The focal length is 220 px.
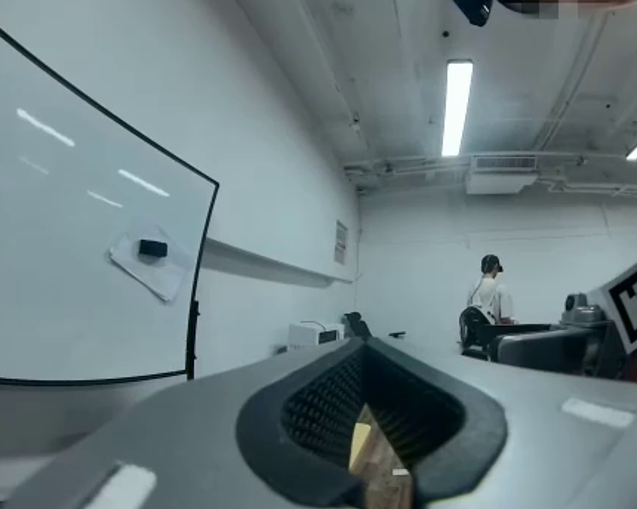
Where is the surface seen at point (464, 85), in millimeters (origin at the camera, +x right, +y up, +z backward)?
(1096, 1357, -1221)

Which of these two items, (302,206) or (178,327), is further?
(302,206)

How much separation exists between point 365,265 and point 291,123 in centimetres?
237.4

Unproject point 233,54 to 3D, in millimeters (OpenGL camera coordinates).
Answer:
(-662, 1339, -1194)

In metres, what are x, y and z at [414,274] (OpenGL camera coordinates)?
(1.431, -0.325, -3.165)

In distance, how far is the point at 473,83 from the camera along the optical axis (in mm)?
1585

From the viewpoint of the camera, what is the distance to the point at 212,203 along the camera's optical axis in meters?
1.069

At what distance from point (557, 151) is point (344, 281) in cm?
352.7

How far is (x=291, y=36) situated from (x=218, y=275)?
196.3cm

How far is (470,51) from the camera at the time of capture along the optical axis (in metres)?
1.275

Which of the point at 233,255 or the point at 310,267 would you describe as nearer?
the point at 233,255

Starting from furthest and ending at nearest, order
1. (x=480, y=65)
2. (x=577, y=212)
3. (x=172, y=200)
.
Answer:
(x=577, y=212)
(x=480, y=65)
(x=172, y=200)

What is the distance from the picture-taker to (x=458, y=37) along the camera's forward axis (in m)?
1.203

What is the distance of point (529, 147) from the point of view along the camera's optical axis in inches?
82.45

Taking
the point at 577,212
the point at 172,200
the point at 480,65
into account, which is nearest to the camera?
the point at 172,200

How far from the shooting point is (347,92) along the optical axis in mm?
1889

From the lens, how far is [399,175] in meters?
3.128

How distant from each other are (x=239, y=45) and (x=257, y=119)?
0.575 meters

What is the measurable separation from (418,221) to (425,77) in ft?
7.011

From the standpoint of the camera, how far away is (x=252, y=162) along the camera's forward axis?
152.1 cm

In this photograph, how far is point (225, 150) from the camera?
129.8cm

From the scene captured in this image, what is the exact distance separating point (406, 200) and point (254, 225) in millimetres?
2764

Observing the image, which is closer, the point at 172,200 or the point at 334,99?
the point at 172,200
